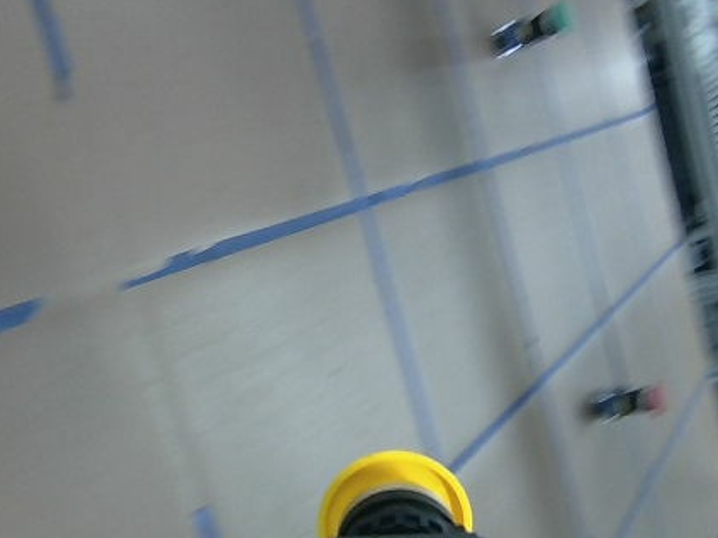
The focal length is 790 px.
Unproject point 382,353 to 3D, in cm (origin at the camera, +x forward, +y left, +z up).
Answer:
(77.3, -2.3, -8.4)

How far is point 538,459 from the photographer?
3.036ft

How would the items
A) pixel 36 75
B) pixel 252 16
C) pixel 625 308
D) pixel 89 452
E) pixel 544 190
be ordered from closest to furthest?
pixel 89 452 < pixel 36 75 < pixel 252 16 < pixel 544 190 < pixel 625 308

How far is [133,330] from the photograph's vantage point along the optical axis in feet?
1.645

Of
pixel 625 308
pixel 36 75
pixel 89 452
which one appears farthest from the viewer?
pixel 625 308

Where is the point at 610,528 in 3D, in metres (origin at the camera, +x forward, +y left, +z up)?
(1.070, -0.347, -0.358)

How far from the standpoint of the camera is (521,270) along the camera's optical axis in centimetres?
99.7

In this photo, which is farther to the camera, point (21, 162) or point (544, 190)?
point (544, 190)

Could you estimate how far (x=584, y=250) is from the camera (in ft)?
3.998

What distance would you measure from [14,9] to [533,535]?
2.384 feet

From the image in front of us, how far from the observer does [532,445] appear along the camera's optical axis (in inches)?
36.19

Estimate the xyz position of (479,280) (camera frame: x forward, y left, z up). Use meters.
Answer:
(0.906, -0.138, -0.014)

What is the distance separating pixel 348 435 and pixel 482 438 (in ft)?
0.620

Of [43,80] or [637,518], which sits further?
[637,518]

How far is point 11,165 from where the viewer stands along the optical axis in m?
0.450

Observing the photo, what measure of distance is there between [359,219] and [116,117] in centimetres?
29.6

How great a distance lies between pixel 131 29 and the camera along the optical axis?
56.4 centimetres

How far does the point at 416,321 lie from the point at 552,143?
1.742 ft

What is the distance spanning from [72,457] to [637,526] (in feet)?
3.171

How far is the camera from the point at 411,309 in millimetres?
790

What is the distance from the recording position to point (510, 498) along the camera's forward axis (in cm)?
83.9

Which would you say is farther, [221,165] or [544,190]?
[544,190]

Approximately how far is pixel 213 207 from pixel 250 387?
0.457ft
